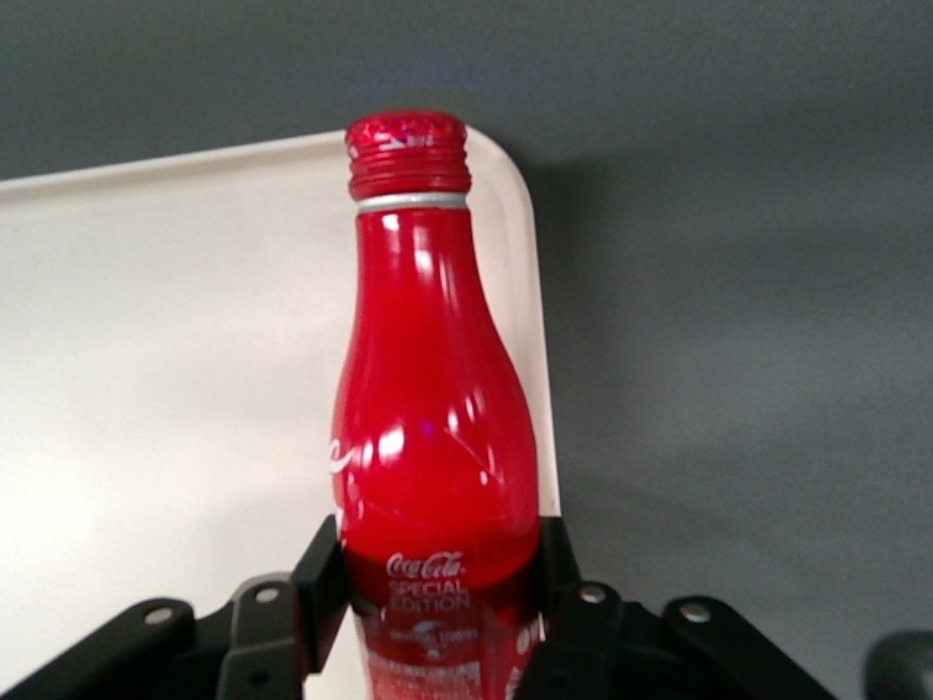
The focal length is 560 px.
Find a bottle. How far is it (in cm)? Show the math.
Position in the image: (432, 448)
Opposite edges: (335, 410), (526, 402)
Apparent size = sqrt((526 - 335)**2 + (410 - 402)**2) = 191 px
True size ~ 4.3 cm
Depth = focal length * true size / apparent size = 560 * 4.3 / 191 = 12.6 cm
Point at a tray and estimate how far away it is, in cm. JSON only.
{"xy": [177, 290], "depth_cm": 20.9}
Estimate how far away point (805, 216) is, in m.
0.182
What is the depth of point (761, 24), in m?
0.175
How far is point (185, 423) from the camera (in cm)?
21.7
